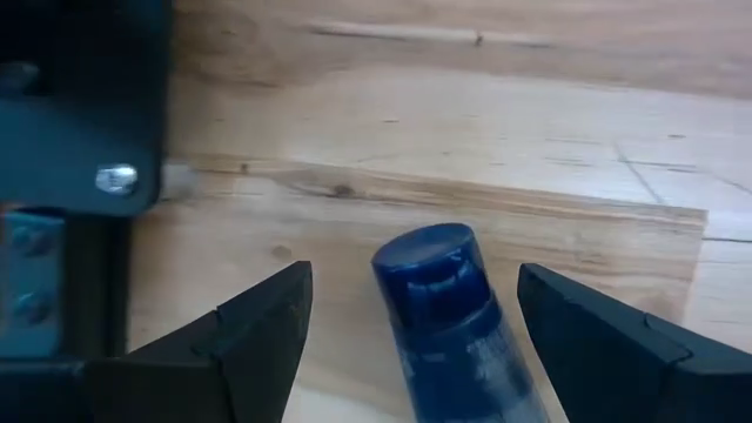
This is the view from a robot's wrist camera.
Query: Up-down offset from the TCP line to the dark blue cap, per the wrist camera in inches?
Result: 0.3 inches up
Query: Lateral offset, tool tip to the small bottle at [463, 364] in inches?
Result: 0.5 inches right
